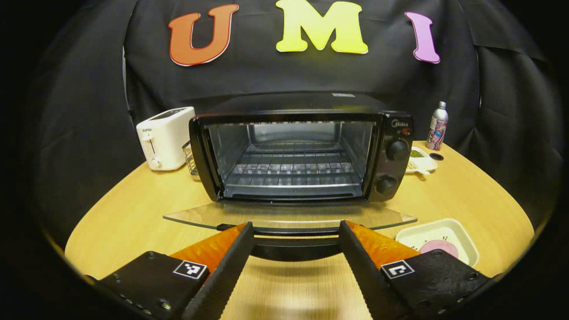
white toaster in view ... 1.
slim bottle visible ... 1.
closer to viewer the surface at (225, 48) vs the black electric oven at (300, 110) ... The black electric oven at (300, 110).
